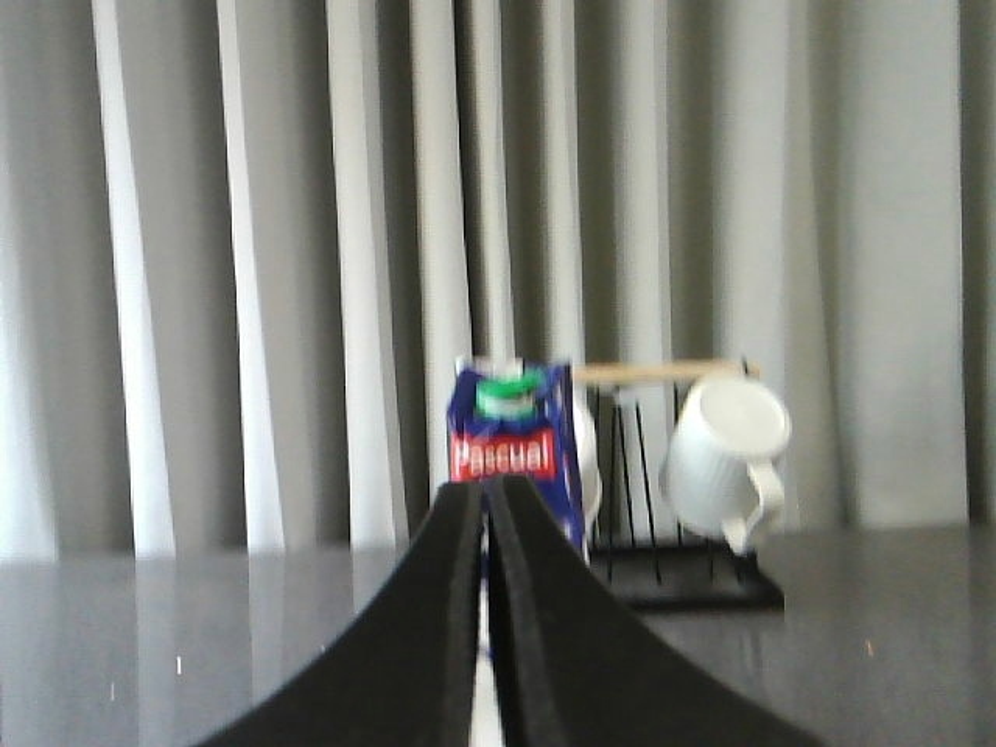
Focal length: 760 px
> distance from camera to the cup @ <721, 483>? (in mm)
558 mm.
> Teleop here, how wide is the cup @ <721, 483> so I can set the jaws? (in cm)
Around 8.2 cm, I'd say.
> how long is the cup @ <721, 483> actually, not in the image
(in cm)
Around 12.5 cm long.
